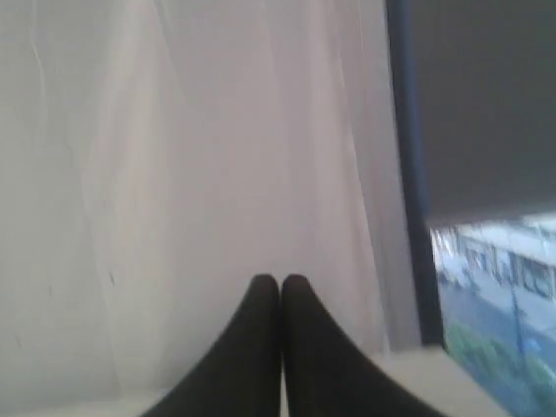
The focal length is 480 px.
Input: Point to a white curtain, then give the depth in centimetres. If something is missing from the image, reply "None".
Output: <151, 176>, 67 centimetres
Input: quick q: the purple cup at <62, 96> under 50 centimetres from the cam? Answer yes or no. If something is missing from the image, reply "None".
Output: None
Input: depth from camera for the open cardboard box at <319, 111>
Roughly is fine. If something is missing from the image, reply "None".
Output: None
